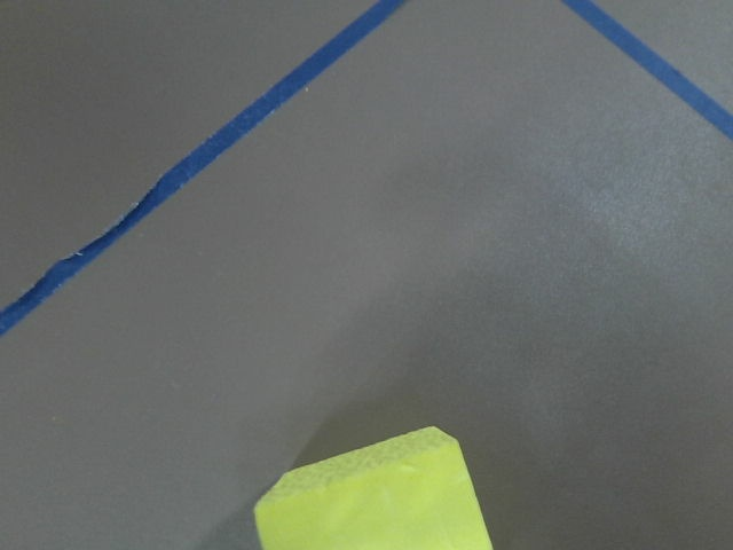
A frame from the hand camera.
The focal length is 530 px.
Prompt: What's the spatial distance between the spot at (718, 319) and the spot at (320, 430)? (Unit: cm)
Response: 17.2 cm

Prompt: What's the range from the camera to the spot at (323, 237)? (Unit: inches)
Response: 9.0 in

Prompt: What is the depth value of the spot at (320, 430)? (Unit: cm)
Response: 21.1 cm

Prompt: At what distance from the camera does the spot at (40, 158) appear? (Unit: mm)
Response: 238 mm

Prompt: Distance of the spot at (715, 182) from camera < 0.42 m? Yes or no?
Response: yes

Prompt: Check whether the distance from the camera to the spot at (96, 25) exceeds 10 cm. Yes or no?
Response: yes

